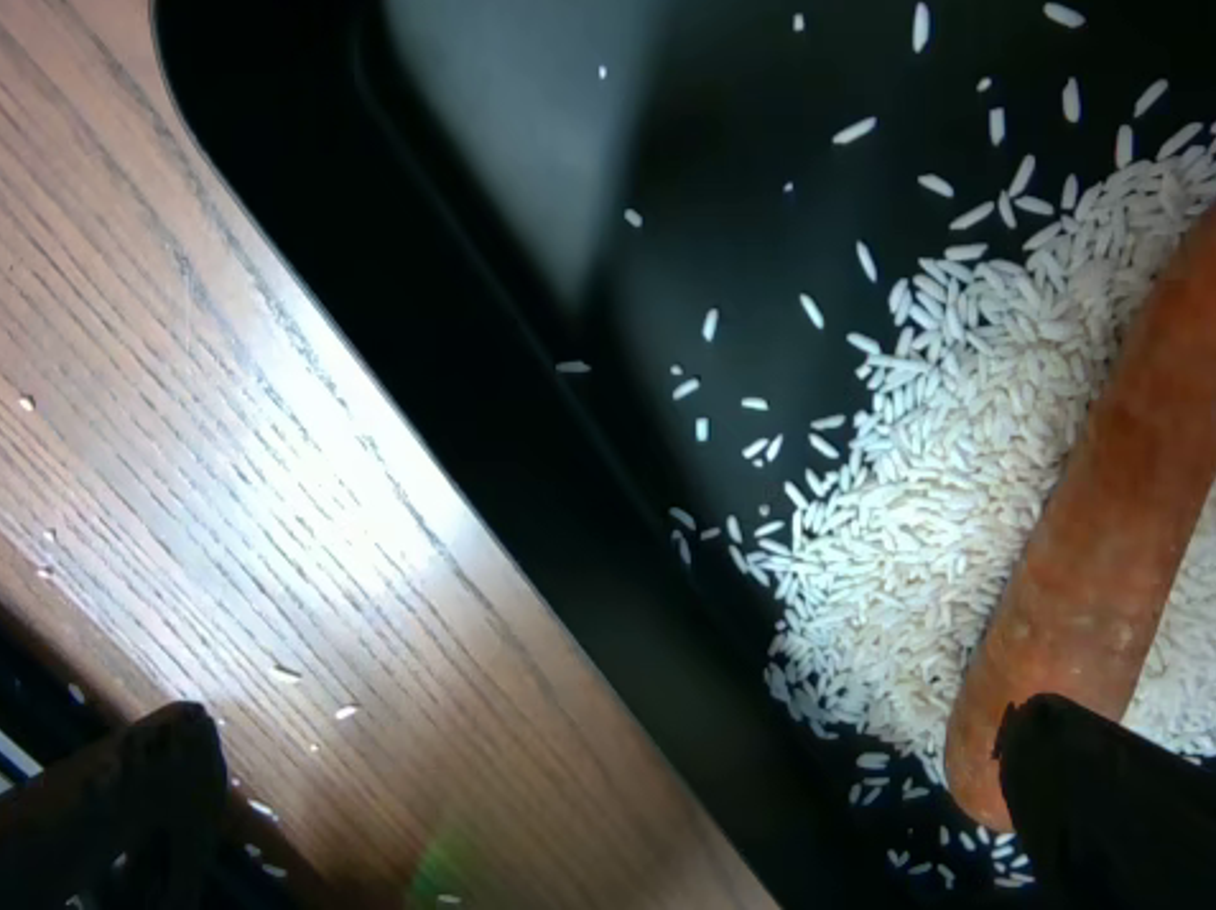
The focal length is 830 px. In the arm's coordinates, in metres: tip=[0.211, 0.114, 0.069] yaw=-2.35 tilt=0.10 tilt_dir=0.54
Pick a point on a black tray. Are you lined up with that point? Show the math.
Black tray: at (432, 154)
Where the gripper would land: (642, 453)
Gap right in the picture ≈ -0.038 m
Gap up in the picture ≈ 0.057 m
Picture right, in the arm's axes = (cos(yaw), sin(yaw)) = (cos(-2.35), sin(-2.35)) = (-0.703, -0.711)
Picture up, in the arm's axes = (-sin(yaw), cos(yaw)) = (0.711, -0.703)
Move = gap right * picture right + gap up * picture up = -0.038 * (-0.703, -0.711) + 0.057 * (0.711, -0.703) = (0.067, -0.013) m
Target = tip + move = (0.211, 0.114) + (0.067, -0.013) = (0.278, 0.101) m
Length of the move = sqrt(0.067^2 + (-0.013)^2) = 0.068 m
Lined up (within 0.02 m)? 0.068 >= 0.02, so no
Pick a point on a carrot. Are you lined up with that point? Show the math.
Carrot: at (1084, 600)
Where the gripper would land: (642, 453)
Gap right in the picture ≈ 0.081 m
Gap up in the picture ≈ -0.014 m
Picture right, in the arm's axes = (cos(yaw), sin(yaw)) = (cos(-2.35), sin(-2.35)) = (-0.703, -0.711)
Picture up, in the arm's axes = (-sin(yaw), cos(yaw)) = (0.711, -0.703)
Move = gap right * picture right + gap up * picture up = 0.081 * (-0.703, -0.711) + (-0.014) * (0.711, -0.703) = (-0.067, -0.048) m
Target = tip + move = (0.211, 0.114) + (-0.067, -0.048) = (0.144, 0.066) m
Length of the move = sqrt((-0.067)^2 + (-0.048)^2) = 0.082 m
Lined up (within 0.02 m)? 0.082 >= 0.02, so no
